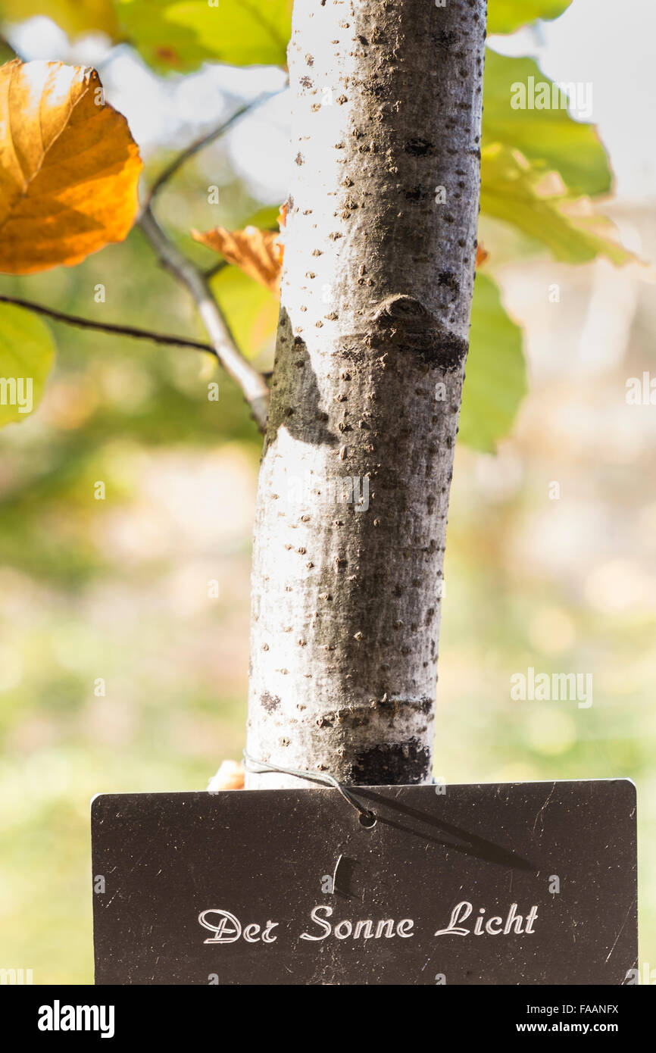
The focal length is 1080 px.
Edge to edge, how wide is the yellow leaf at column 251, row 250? 23mm
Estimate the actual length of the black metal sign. 116mm
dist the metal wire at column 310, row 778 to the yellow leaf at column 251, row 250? 127mm
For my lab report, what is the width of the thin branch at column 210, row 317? 5mm
